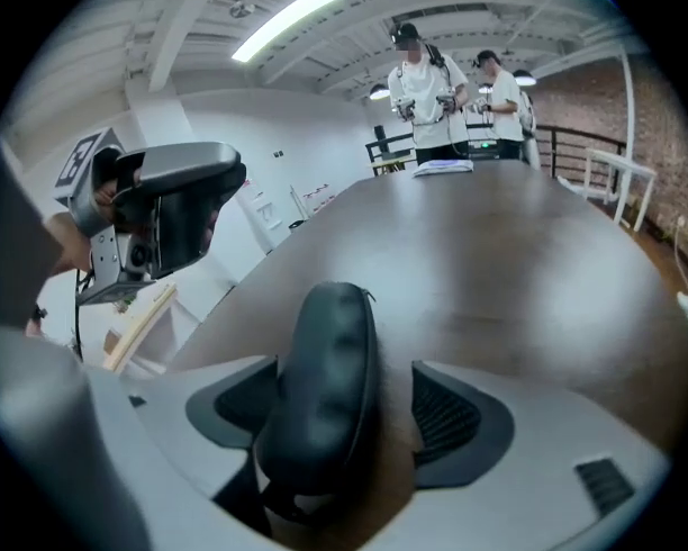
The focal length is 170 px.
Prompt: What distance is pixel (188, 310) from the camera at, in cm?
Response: I'd estimate 153.0cm.

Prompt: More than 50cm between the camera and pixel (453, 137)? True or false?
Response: True

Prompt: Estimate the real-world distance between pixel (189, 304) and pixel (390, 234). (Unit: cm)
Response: approx 231.7cm

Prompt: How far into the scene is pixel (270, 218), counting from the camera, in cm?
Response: 214.7cm, roughly.

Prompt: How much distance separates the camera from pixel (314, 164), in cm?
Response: About 308.2cm.

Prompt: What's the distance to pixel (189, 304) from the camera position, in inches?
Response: Roughly 61.7in.

